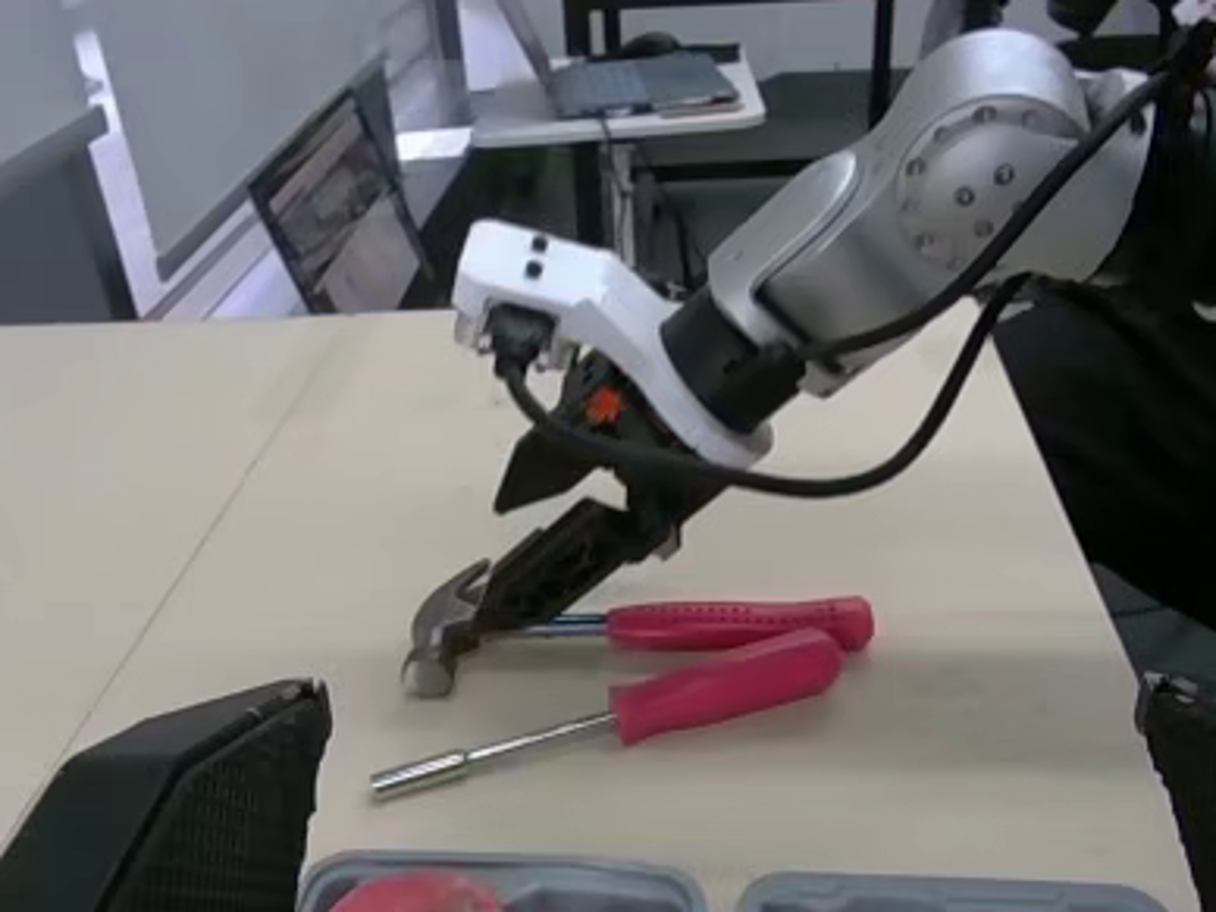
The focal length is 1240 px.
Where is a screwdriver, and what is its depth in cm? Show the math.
Pixel: (794, 665)
Opposite edges: (370, 787), (840, 653)
Size in the image = sqrt((840 - 370)^2 + (787 - 653)^2) = 489 px
True size ≈ 17.3 cm
Distance = focal length * true size / size in the image = 1240 * 17.3 / 489 = 43.9 cm
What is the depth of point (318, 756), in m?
0.10
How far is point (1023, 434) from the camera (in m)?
0.60
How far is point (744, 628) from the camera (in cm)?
47.8
